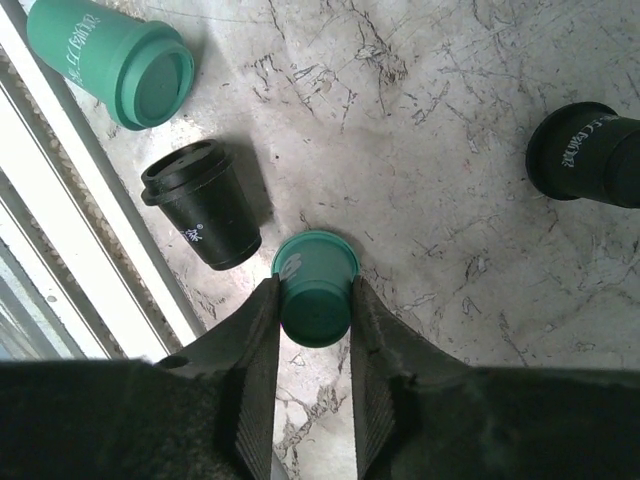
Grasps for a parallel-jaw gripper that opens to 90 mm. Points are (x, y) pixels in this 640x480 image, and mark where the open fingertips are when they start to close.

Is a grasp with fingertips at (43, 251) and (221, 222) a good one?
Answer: No

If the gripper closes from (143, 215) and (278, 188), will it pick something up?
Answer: Yes

